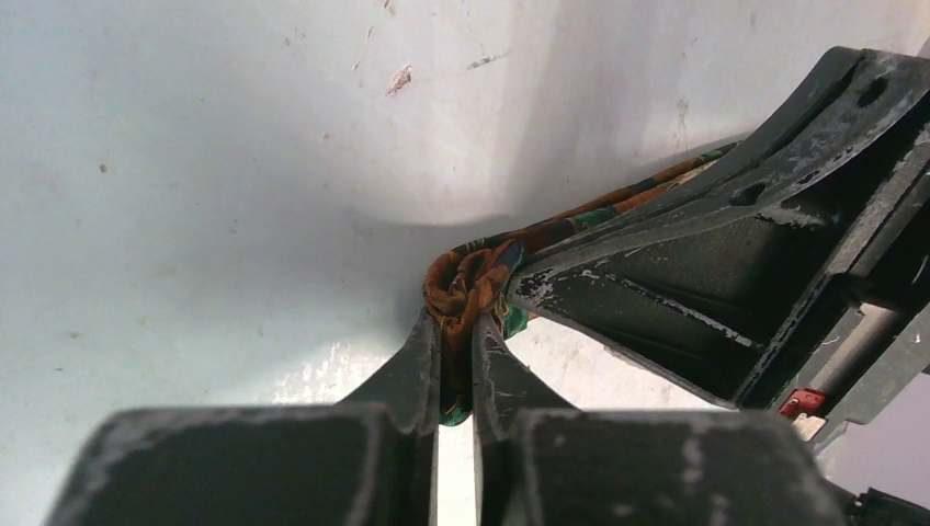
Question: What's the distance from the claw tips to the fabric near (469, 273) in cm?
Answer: 1.5 cm

